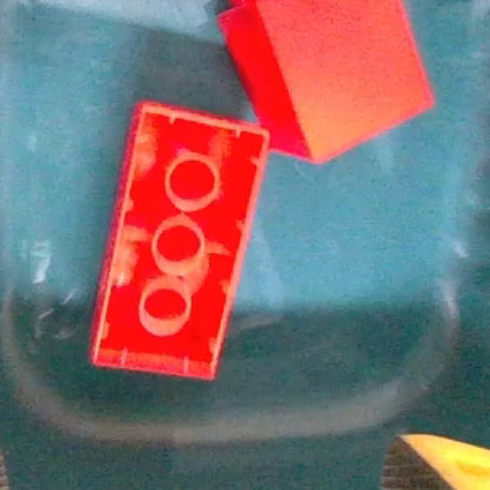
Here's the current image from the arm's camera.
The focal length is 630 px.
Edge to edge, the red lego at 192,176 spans 3.3 cm.
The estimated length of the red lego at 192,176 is 6.5 cm.
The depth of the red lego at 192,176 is 15.3 cm.
